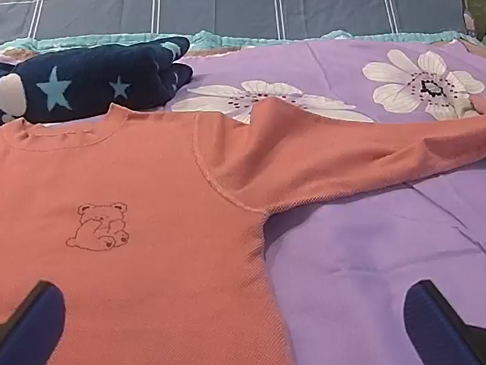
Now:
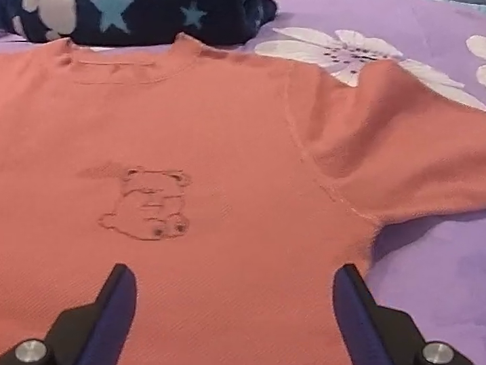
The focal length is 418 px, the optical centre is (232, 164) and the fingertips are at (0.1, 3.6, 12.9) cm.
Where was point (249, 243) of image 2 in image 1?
[173, 241]
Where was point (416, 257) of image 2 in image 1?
[302, 233]
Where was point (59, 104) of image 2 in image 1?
[23, 168]
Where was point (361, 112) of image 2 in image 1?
[251, 140]
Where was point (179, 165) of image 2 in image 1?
[119, 198]
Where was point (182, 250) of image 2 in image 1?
[126, 254]
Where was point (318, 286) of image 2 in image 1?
[225, 260]
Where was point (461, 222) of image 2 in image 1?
[339, 204]
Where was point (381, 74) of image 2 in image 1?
[268, 110]
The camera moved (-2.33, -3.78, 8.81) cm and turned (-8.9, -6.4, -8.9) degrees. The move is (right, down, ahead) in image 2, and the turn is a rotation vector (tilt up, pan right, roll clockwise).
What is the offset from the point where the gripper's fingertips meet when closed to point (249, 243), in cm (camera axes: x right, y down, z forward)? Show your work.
Match in image 1: (173, 241)
Lens distortion: small
Corrected for the turn = (173, 241) rotated by (8.9, 6.4, 8.9) degrees = (215, 169)
Disparity in y = 169 - 243 = -74 px
Pixels from centre = 169 - 164 = 5 px
Depth = (focal length * move down - pixels from centre * move ahead) / disparity = (418 * (-3.78) - 5 * 8.81) / (-74) = (-1580.04 - 44.05) / (-74) = -1624.09 / (-74) = 21.9 cm
Right of the camera = (x - centre x) * depth / focal length = (249 - 232) * 21.9 / 418 = 0.9 cm
Down from the camera = (y - centre y) * depth / focal length = (243 - 164) * 21.9 / 418 = 4.1 cm
From the fingertips = (right, down, depth) - fingertips = (0.9, 4.1, 21.9) - (0.1, 3.6, 12.9) = (0.8, 0.5, 9.0) cm
Is that point where the fingertips would close? no
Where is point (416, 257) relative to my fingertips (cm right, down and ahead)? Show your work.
Match in image 1: (302, 233)
Lens distortion: too large to triangulate
Depth by eye ~ 20.9 cm
Right of the camera ~ 10.1 cm
Down from the camera ~ 5.1 cm
From the fingertips = (right, down, depth) - fingertips = (10.1, 5.1, 20.9) - (0.1, 3.6, 12.9) = (10.0, 1.5, 8.0) cm
Is that point where the fingertips would close? no
